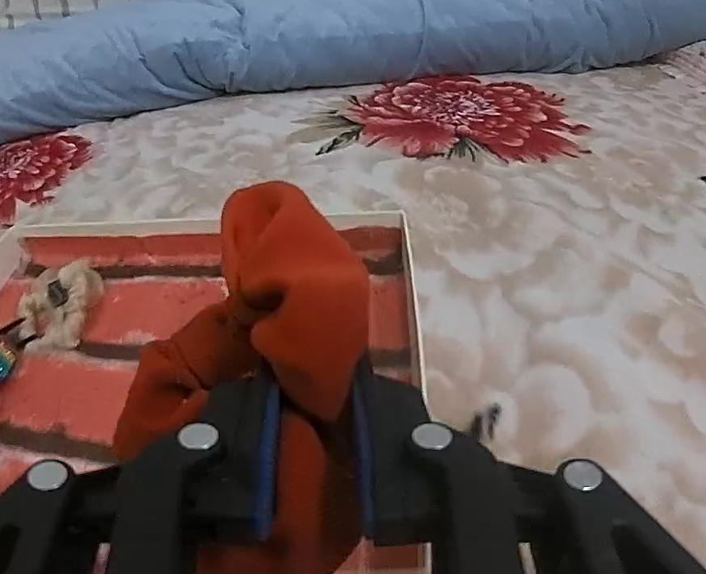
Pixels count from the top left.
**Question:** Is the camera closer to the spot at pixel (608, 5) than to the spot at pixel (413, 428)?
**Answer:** no

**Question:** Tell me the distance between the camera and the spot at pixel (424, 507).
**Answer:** roughly 7.0 cm

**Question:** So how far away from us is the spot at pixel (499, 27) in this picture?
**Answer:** roughly 58.0 cm

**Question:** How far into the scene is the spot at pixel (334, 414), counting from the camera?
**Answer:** roughly 9.9 cm

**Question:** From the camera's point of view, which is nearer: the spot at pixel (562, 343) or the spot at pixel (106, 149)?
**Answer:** the spot at pixel (562, 343)

